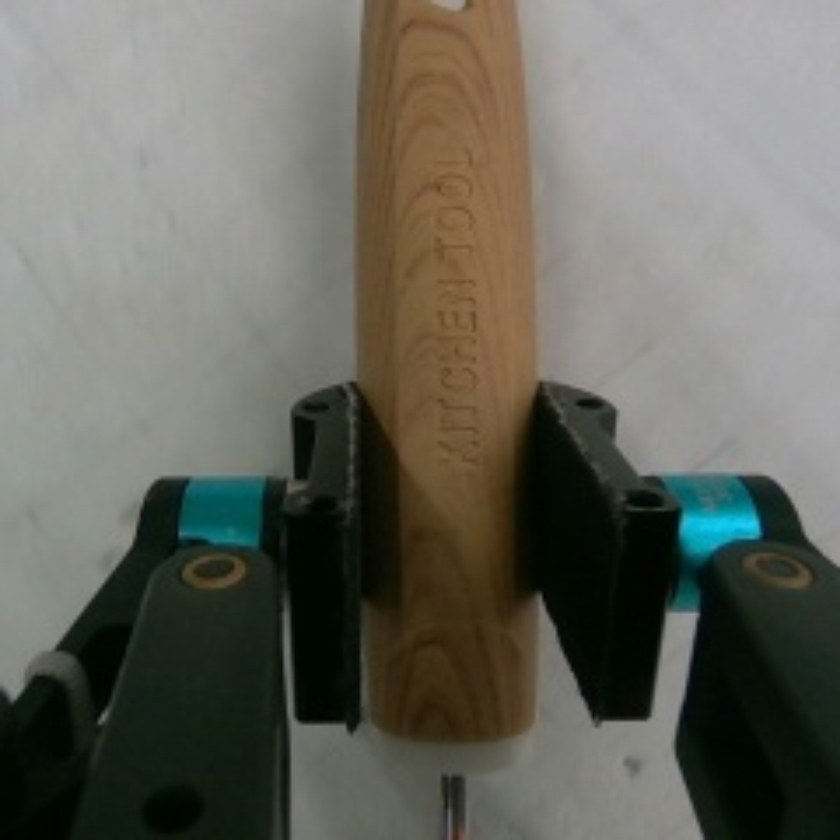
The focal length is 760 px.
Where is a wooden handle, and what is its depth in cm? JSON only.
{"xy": [442, 264], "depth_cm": 8.4}
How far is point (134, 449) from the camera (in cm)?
12.2
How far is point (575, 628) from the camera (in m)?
0.073
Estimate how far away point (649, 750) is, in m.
0.112
